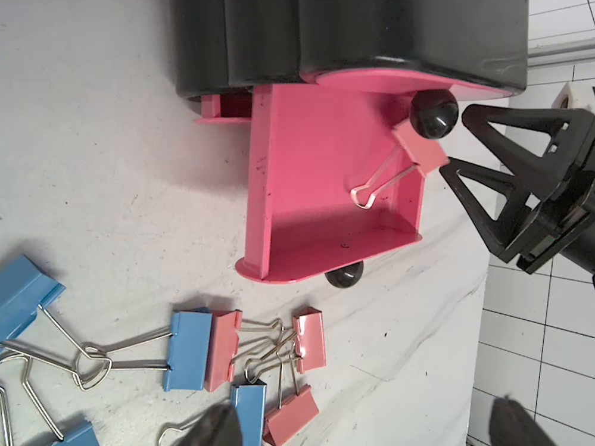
Assuming grippers parked at each side edge of the image and the closer one picks things up, will the left gripper pick up the clip?
A) yes
B) no
B)
If someone crossed the top knob over to the gripper's opposite side, would it move left or right as seen by the camera?
A) left
B) right
A)
